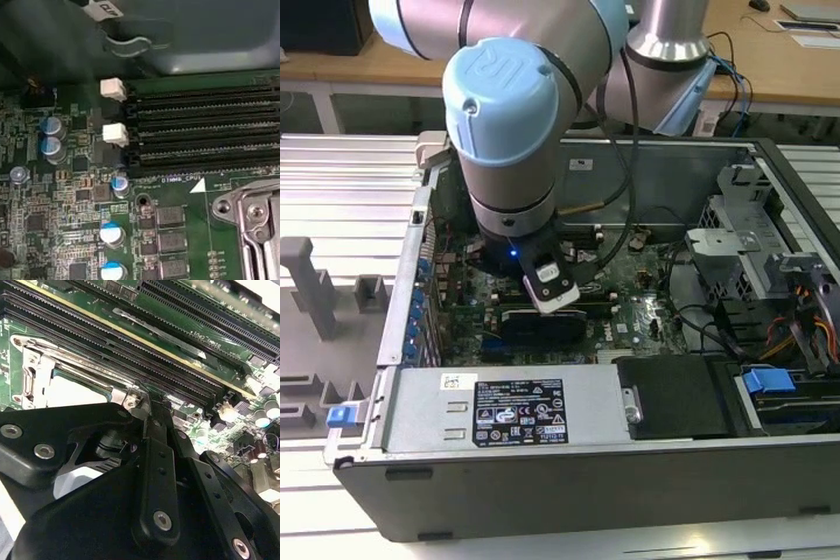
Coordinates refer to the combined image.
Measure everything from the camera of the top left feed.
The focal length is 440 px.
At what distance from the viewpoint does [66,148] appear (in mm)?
193

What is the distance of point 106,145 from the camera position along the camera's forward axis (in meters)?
0.193

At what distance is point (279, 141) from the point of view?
0.601 ft

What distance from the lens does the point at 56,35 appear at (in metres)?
0.178

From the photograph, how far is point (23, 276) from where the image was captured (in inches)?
6.91

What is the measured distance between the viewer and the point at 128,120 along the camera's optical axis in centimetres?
18.2

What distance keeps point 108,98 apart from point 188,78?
3.9cm

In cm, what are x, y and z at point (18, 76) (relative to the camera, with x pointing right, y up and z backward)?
(-4.6, 2.4, -18.5)

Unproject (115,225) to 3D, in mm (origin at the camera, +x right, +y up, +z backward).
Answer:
(-9, -33, -170)

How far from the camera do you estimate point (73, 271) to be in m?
0.173

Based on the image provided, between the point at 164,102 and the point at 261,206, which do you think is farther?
the point at 164,102

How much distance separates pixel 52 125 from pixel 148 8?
61 millimetres

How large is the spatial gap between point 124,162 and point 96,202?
0.073 ft

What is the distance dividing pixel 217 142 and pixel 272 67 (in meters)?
0.047

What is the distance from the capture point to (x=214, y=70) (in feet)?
0.662

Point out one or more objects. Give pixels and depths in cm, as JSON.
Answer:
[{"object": "white tag", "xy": [108, 10], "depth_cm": 16.8}, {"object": "motherboard", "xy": [52, 225], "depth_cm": 18.2}]

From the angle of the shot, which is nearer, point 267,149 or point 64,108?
point 267,149
